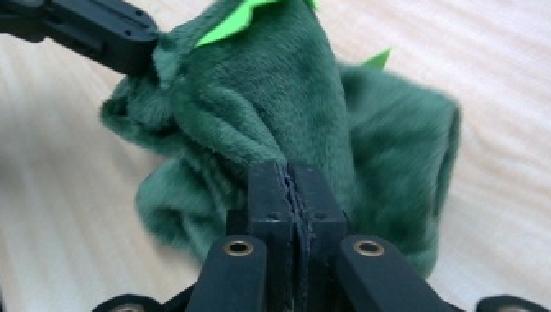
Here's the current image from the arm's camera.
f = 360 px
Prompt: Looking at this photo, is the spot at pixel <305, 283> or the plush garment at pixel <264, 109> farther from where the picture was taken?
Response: The plush garment at pixel <264, 109>.

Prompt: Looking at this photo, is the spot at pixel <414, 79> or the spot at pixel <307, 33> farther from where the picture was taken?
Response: The spot at pixel <414, 79>.

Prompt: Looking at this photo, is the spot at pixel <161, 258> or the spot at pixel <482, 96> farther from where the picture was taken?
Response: The spot at pixel <482, 96>.

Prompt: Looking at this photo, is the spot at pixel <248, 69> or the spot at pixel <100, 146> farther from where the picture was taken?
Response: The spot at pixel <100, 146>.

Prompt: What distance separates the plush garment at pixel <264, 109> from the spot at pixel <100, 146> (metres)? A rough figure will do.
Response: 0.16 meters.

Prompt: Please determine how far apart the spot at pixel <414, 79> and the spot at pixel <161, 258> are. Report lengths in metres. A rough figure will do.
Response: 0.18 meters.

